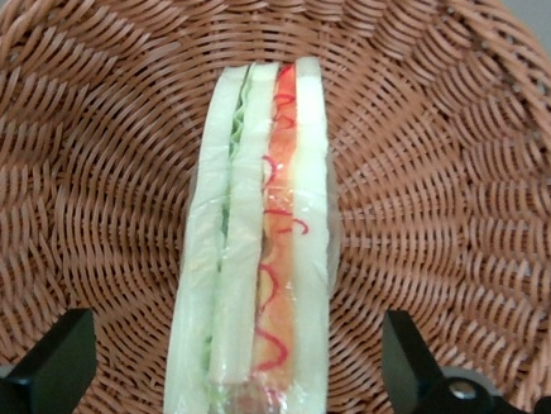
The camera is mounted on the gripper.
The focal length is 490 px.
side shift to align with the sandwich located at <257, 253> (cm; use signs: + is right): 0.5
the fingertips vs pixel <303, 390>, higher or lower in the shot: higher
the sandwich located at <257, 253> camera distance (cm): 16.3
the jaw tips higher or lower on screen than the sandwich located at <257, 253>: lower
